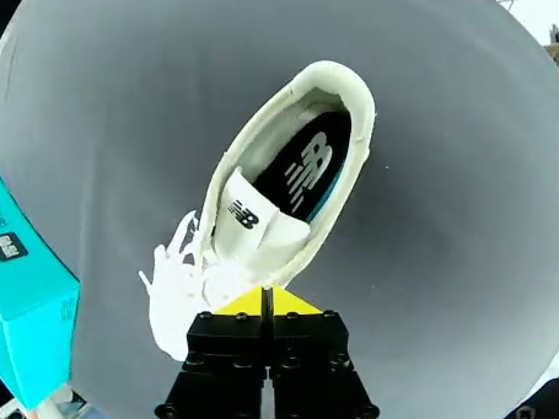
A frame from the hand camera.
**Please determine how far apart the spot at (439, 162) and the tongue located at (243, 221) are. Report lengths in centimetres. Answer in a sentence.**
In the real scene, the spot at (439, 162) and the tongue located at (243, 221) are separated by 20.6 cm, point to point.

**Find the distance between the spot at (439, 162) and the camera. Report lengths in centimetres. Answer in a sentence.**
From the viewpoint of this photo, the spot at (439, 162) is 22.4 cm away.

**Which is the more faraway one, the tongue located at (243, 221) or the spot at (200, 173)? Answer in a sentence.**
Of the pair the tongue located at (243, 221) and the spot at (200, 173), the one farther out is the spot at (200, 173).

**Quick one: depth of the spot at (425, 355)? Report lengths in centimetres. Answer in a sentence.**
In camera coordinates, the spot at (425, 355) has a depth of 24.7 cm.

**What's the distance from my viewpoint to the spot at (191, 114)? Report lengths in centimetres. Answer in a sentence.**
Measured from the camera, the spot at (191, 114) is 23.4 cm away.

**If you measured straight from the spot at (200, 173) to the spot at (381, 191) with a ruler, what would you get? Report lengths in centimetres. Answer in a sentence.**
Taking depth into account, the spot at (200, 173) and the spot at (381, 191) are 17.2 cm apart.

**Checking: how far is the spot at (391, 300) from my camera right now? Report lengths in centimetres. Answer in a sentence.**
The camera is separated from the spot at (391, 300) by 24.1 cm.

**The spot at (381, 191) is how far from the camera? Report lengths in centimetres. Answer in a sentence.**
From the viewpoint of this photo, the spot at (381, 191) is 23.1 cm away.

